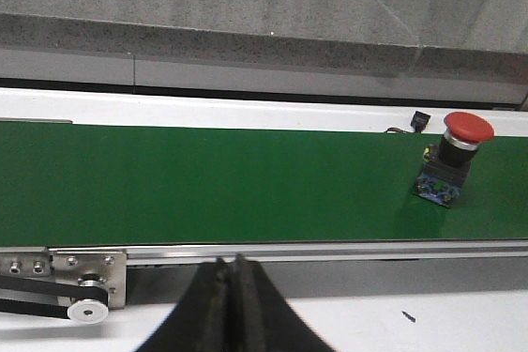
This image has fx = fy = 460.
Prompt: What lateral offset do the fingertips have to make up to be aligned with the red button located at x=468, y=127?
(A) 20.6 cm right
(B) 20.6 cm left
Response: (A) 20.6 cm right

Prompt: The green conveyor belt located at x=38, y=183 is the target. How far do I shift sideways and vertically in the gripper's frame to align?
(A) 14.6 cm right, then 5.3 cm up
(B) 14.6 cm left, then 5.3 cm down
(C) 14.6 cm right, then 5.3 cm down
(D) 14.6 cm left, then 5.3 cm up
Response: (B) 14.6 cm left, then 5.3 cm down

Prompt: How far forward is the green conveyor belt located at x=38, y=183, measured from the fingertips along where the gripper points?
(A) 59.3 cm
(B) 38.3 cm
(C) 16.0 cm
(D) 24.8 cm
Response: (D) 24.8 cm

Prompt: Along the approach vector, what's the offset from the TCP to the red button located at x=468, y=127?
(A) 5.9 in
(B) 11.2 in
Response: (B) 11.2 in

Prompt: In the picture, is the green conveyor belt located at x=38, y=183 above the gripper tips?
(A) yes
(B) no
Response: (A) yes

